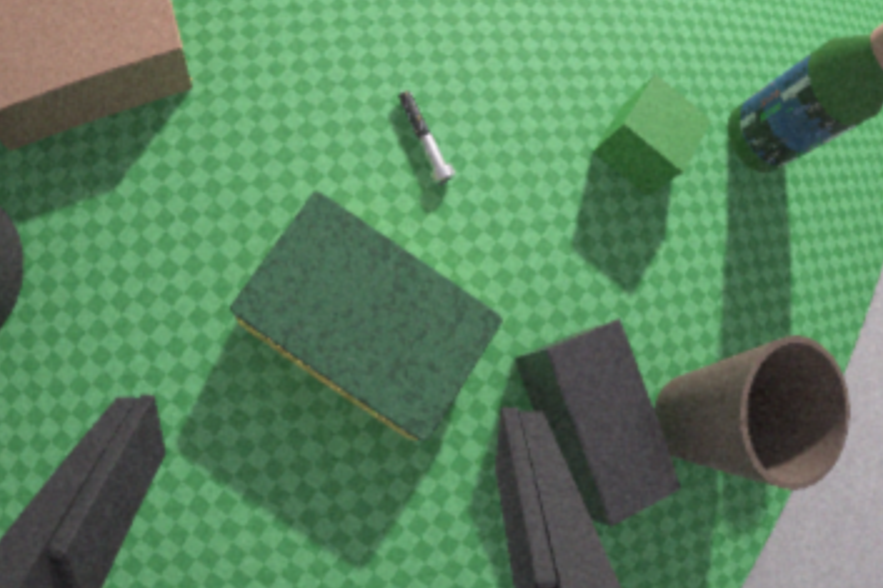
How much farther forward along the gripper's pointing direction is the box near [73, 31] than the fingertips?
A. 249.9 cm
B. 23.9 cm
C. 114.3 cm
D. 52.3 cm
B.
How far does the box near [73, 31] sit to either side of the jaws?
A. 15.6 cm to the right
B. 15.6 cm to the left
B.
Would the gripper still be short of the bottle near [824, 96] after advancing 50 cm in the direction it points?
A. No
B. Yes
A.
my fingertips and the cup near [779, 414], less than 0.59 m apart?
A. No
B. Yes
B.
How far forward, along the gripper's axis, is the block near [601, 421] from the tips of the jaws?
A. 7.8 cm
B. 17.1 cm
B.
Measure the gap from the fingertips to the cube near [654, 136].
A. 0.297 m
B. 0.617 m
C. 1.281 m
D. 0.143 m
A.
